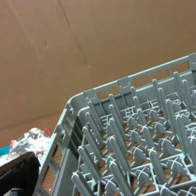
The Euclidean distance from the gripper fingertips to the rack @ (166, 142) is 227 millimeters.
